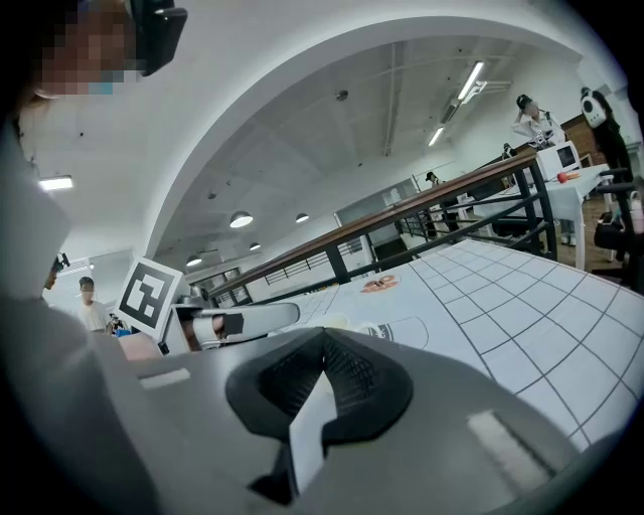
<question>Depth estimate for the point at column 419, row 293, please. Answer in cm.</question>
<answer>31.4 cm</answer>
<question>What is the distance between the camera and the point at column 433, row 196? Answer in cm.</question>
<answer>51.4 cm</answer>
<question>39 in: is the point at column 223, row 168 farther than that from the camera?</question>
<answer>Yep</answer>
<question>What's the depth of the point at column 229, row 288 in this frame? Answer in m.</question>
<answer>1.029 m</answer>
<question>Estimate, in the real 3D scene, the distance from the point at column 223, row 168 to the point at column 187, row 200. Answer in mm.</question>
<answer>1131 mm</answer>
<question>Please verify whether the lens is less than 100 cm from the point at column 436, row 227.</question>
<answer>Nope</answer>
